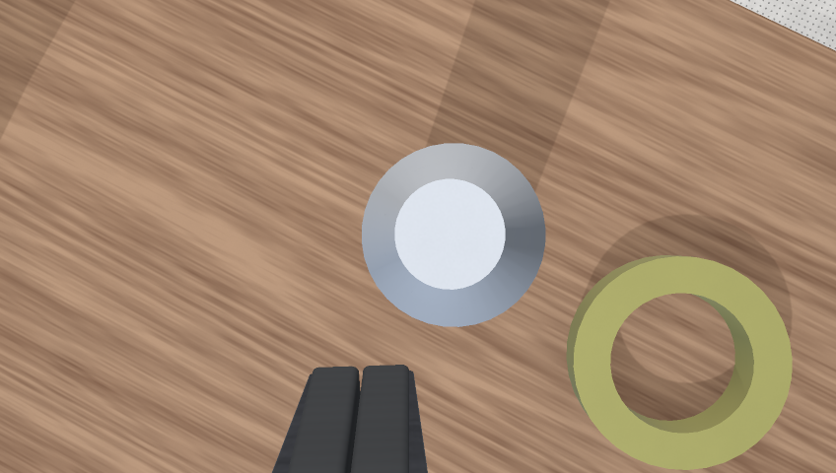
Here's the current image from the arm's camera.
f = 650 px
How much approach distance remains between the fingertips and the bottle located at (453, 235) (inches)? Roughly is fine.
3
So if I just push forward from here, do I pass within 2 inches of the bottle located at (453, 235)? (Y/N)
Y.
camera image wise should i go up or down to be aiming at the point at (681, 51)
up
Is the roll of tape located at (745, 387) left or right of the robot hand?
right
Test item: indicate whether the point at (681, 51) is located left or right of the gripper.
right
